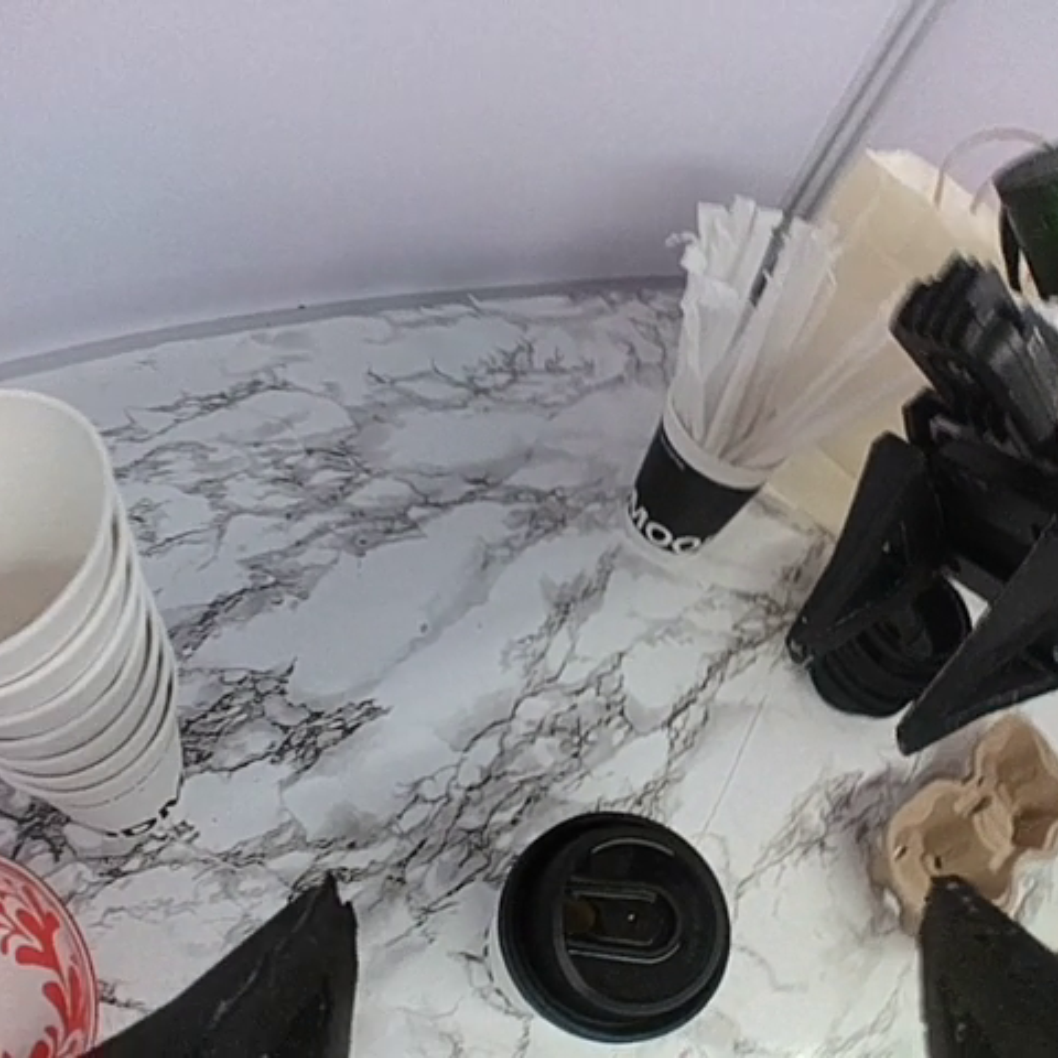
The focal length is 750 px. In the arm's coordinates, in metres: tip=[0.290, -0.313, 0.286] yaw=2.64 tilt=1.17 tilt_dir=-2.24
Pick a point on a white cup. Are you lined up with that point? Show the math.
White cup: pixel (9, 463)
Where the gripper would land if it went straight down: (419, 1022)
Error right in the image ≈ -0.174 m
Error up in the image ≈ 0.111 m
Image right, in the arm's axes = (cos(yaw), sin(yaw)) = (cos(2.64), sin(2.64)) = (-0.877, 0.481)
Image up, in the arm's axes = (-sin(yaw), cos(yaw)) = (-0.481, -0.877)
Move = error right × image right + error up × image up = -0.174 × (-0.877, 0.481) + 0.111 × (-0.481, -0.877) = (0.099, -0.181) m
Target = tip + move = (0.290, -0.313) + (0.099, -0.181) = (0.389, -0.494) m
Distance to move = √(0.099² + (-0.181)²) = 0.206 m
Lined up (within 0.02 m)? 0.206 ≥ 0.02, so no
